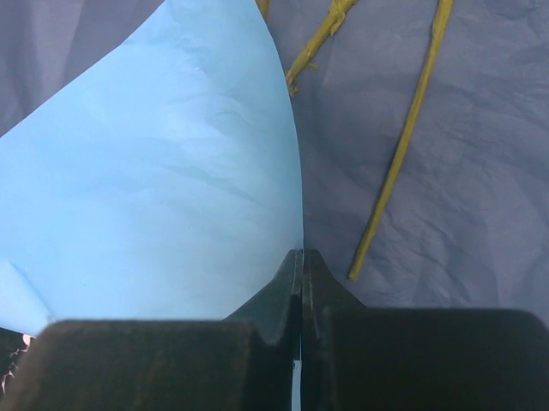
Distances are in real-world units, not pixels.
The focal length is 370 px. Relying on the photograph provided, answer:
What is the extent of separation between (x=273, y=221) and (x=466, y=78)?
0.109m

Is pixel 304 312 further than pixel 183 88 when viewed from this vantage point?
No

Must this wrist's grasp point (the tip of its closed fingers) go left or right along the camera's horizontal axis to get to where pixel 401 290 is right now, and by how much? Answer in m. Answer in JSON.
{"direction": "right", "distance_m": 0.056}

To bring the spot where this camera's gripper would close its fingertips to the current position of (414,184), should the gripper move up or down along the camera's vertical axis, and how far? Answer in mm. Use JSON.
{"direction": "up", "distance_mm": 29}

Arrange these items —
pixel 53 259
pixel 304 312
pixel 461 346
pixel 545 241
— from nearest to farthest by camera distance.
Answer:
1. pixel 461 346
2. pixel 304 312
3. pixel 545 241
4. pixel 53 259

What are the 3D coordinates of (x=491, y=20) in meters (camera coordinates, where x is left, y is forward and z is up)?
(-0.091, 0.148, 0.078)

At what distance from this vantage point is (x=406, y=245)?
0.174 m

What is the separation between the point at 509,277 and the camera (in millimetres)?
162

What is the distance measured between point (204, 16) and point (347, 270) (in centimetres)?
13.7

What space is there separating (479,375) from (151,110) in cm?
18.6

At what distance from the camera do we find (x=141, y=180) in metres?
0.197

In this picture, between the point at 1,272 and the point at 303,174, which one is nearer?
the point at 303,174

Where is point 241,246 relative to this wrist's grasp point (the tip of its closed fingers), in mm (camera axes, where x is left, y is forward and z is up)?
(22, 40, -1)

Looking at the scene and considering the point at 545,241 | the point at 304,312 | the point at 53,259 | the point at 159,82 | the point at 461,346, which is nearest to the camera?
the point at 461,346

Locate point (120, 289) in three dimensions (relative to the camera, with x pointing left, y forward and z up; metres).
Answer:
(0.084, 0.211, -0.046)

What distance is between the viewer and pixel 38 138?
208mm

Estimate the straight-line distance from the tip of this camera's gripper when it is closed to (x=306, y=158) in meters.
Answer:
0.054

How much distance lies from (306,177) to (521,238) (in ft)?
0.339

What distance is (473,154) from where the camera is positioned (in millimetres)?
159

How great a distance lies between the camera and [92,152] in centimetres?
20.0

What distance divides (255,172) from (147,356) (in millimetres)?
152

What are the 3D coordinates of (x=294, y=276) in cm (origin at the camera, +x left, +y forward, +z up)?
(-0.6, 11.0, -2.1)

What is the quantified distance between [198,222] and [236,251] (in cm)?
2.4

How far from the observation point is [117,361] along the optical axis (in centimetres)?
3.2

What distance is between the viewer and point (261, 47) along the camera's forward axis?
6.69 inches

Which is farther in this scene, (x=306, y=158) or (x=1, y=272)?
(x=1, y=272)

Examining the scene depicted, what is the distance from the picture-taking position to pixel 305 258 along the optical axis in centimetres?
12.9
